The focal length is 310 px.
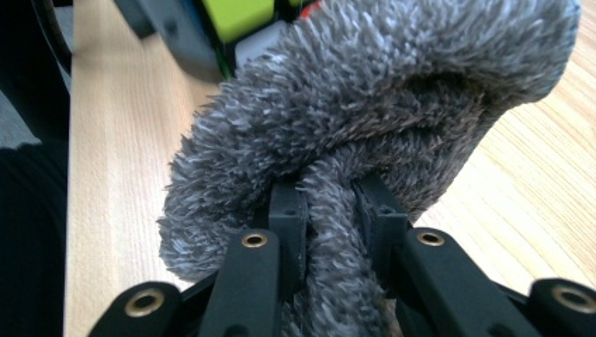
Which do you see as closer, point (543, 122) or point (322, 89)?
point (322, 89)

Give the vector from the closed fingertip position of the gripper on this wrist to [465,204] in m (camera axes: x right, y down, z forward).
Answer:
(0.094, 0.013, 0.073)

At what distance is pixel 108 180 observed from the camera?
0.18 meters

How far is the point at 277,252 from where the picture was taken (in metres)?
0.07

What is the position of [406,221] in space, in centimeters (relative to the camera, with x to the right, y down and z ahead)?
(2.6, 1.2, 7.3)

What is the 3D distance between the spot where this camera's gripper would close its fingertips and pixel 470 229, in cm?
11.5

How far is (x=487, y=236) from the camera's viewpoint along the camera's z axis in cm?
17.4

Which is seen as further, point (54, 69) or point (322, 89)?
point (54, 69)

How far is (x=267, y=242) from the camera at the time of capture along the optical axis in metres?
0.07

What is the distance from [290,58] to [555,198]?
0.682 feet

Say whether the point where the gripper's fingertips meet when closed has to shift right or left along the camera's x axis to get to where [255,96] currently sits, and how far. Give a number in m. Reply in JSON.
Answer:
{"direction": "left", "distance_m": 0.019}

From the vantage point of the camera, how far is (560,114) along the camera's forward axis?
23.3cm

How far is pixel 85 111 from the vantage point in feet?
0.70

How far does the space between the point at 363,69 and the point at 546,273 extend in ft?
0.56

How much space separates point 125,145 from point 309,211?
16.6 centimetres

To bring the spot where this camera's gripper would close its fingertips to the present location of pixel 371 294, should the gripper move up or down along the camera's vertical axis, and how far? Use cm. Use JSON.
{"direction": "down", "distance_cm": 2.1}

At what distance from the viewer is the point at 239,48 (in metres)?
0.12

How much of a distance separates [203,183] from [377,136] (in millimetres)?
50

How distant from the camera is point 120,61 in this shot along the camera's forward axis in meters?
0.24

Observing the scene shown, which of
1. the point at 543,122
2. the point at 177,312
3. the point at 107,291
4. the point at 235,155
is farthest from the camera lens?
the point at 543,122

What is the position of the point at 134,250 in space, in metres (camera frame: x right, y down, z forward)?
(-0.086, 0.043, 0.161)

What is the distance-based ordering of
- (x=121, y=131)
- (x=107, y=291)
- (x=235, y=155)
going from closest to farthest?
(x=235, y=155) → (x=107, y=291) → (x=121, y=131)

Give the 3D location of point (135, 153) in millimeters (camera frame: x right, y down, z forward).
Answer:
(-103, -10, 195)

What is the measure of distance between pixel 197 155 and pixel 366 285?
2.07 inches

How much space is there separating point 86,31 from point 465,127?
1.008ft

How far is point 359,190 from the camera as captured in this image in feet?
0.28
